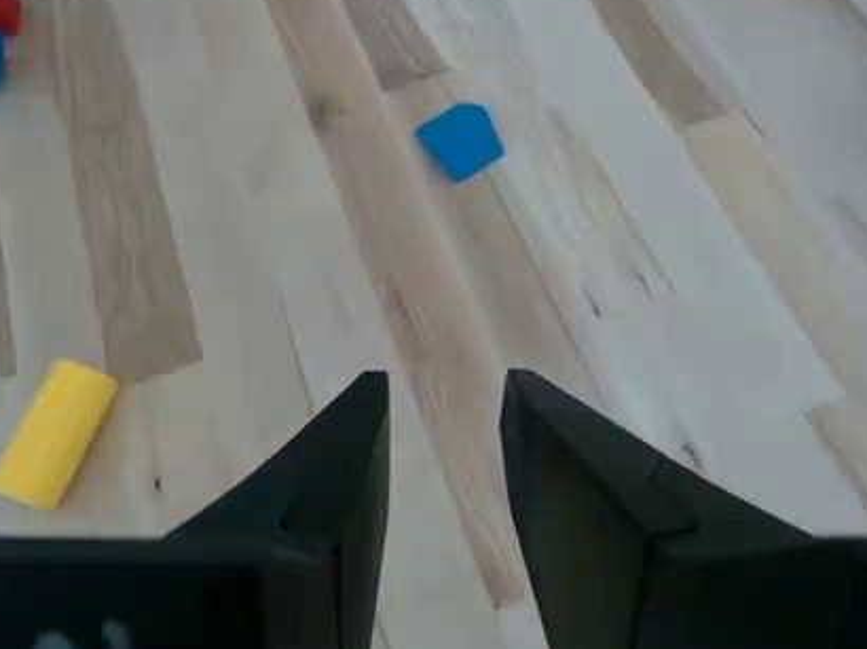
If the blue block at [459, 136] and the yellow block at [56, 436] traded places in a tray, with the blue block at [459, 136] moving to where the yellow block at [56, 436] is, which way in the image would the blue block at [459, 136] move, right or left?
Left
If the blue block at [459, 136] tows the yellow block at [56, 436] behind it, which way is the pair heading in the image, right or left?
Right
